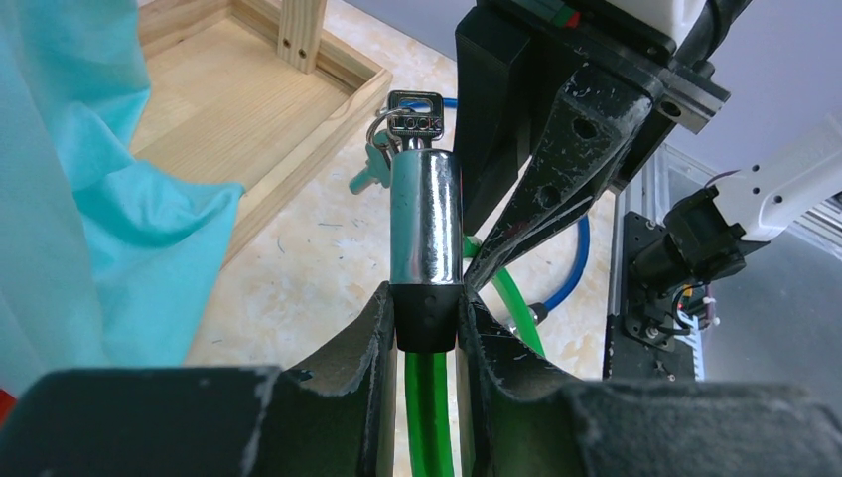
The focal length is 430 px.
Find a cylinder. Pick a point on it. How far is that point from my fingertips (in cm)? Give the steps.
Where the fingertips would meet: pixel (427, 294), depth ~ 14.9 cm
Cylinder: pixel (425, 168), depth ~ 12.3 cm
Ahead = object depth - fingertip depth = 12.3 - 14.9 = -2.6 cm
Right of the fingertips ~ -0.1 cm
Down from the fingertips ~ -3.9 cm
Distance = sqrt(ahead**2 + right**2 + down**2) = sqrt((-2.6)**2 + (-0.1)**2 + (-3.9)**2) = 4.7 cm
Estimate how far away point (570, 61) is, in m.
0.120
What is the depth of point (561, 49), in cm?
11.9
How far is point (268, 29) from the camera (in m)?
0.527
